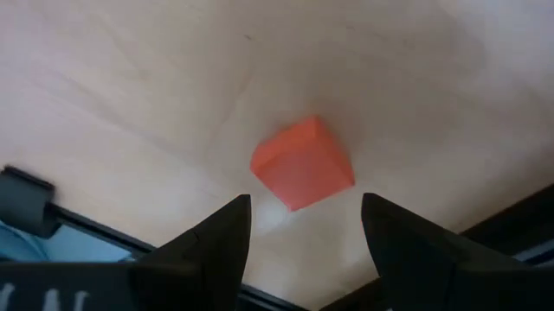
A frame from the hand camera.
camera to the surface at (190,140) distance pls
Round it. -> 12 cm
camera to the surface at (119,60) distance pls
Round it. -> 10 cm
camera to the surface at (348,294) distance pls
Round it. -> 18 cm
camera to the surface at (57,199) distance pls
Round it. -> 16 cm
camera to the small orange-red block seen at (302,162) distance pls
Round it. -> 11 cm
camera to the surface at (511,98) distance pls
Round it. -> 9 cm
